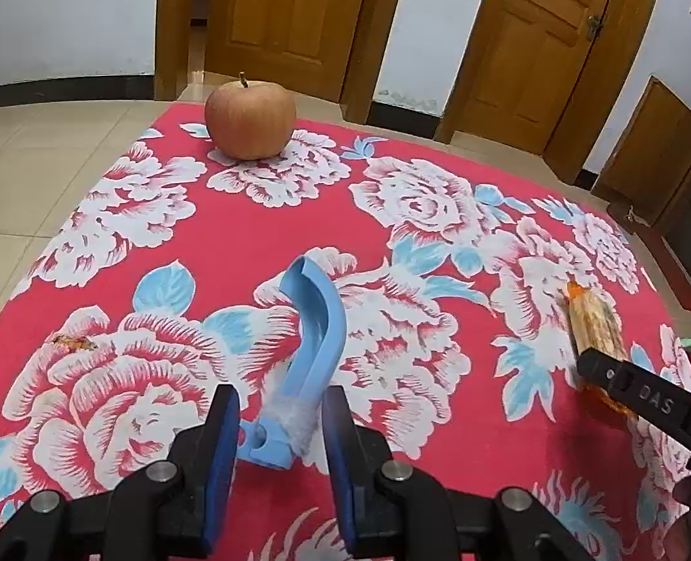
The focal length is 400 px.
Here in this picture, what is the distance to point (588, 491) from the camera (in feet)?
0.550

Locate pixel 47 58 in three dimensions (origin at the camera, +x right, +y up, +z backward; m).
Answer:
(-1.318, 1.071, -1.217)

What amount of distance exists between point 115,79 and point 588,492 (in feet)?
6.524

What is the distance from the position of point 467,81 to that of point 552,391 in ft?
5.923

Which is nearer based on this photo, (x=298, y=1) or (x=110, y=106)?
(x=110, y=106)

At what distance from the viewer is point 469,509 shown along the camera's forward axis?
2.67 inches

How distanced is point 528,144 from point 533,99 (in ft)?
1.015

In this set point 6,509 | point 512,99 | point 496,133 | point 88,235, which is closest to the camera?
point 6,509

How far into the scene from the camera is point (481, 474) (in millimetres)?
164

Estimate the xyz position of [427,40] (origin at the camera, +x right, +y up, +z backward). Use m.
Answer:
(0.393, 1.037, -1.473)

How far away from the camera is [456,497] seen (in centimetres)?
7.1

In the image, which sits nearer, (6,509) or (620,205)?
(6,509)

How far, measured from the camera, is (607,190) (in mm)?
2110

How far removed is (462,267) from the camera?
0.267 meters

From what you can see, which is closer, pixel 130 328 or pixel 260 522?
pixel 260 522

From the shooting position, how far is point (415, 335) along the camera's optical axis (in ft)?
0.699

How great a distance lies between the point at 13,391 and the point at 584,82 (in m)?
2.613

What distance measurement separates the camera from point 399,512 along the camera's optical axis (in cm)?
6.6

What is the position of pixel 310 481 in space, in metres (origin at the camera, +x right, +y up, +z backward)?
(-0.012, -0.080, -0.144)

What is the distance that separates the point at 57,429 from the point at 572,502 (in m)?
0.252

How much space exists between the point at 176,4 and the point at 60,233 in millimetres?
1602

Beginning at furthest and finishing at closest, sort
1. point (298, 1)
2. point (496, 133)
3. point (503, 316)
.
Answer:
1. point (496, 133)
2. point (298, 1)
3. point (503, 316)

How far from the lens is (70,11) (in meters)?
1.100
